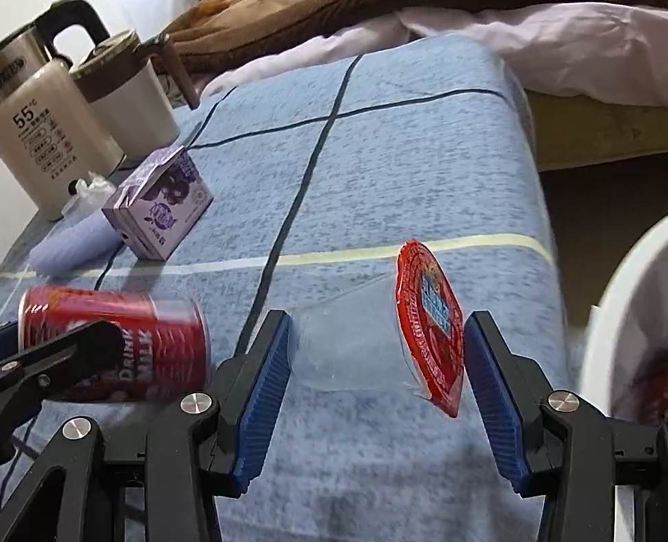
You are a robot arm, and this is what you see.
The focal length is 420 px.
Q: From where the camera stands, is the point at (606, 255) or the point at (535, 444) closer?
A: The point at (535, 444) is closest.
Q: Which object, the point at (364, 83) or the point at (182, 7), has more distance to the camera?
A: The point at (182, 7), I'd say.
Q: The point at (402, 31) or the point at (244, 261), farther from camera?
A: The point at (402, 31) lies farther out.
